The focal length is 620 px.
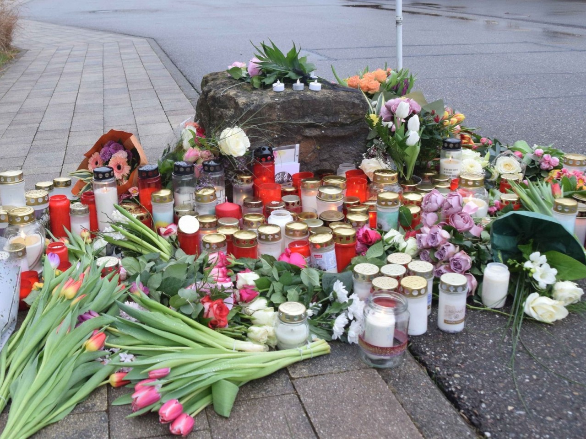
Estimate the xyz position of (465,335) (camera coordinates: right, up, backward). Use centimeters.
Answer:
(63, -42, -226)

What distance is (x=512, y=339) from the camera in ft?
7.26

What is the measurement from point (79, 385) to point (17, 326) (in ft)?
1.72

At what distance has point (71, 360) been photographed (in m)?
1.93

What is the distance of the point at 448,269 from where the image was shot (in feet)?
8.04

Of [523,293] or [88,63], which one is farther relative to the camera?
[88,63]

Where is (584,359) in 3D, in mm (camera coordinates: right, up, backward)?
(983, -471, -2103)

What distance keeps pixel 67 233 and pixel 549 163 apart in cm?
256

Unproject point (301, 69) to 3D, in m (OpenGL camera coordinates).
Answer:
(0.05, 0.87, -3.58)

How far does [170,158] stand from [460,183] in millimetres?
1648

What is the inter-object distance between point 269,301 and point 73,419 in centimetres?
82

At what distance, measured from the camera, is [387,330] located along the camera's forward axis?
2.03 m

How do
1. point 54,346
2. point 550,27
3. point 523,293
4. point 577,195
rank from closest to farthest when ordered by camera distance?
point 54,346 < point 523,293 < point 577,195 < point 550,27

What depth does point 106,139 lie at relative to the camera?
3498 mm

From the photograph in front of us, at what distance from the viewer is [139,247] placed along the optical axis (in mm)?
2683

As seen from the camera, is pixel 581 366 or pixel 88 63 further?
pixel 88 63

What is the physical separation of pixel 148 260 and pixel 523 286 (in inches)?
58.9

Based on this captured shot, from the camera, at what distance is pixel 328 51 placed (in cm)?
918

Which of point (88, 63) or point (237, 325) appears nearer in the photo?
point (237, 325)

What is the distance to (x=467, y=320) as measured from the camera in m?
2.36

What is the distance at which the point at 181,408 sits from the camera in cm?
177

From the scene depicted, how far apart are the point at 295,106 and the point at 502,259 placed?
1455mm

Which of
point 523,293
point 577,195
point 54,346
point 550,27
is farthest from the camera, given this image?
point 550,27
